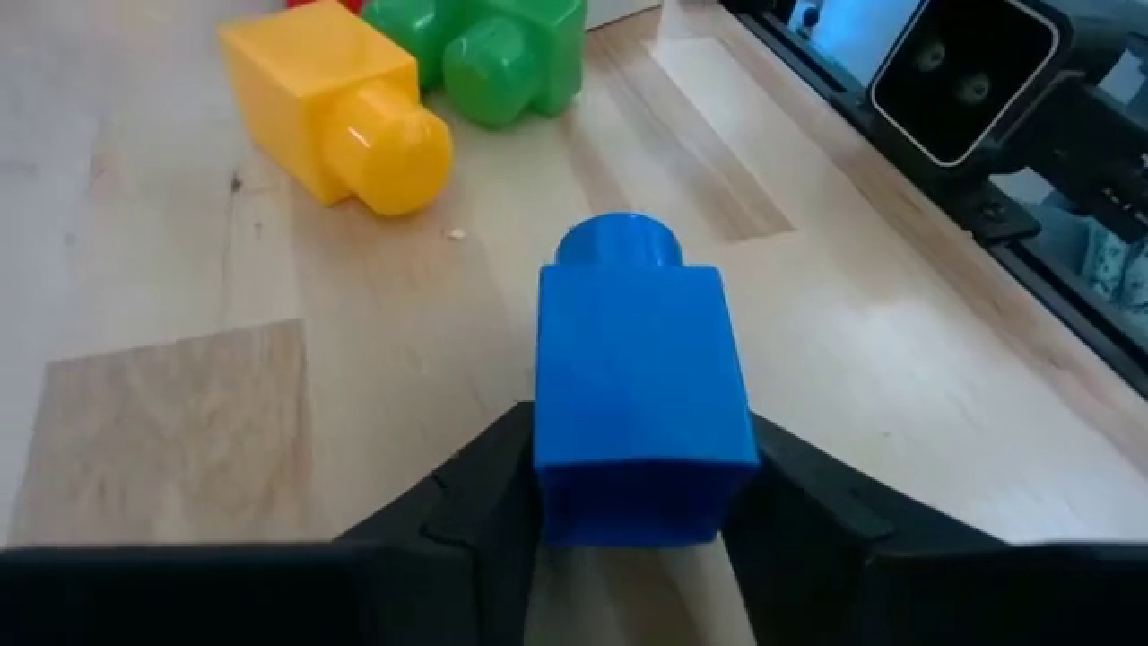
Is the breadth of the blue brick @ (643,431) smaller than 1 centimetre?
No.
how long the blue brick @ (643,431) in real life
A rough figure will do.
~6 centimetres.
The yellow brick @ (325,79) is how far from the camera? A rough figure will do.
~13 centimetres.
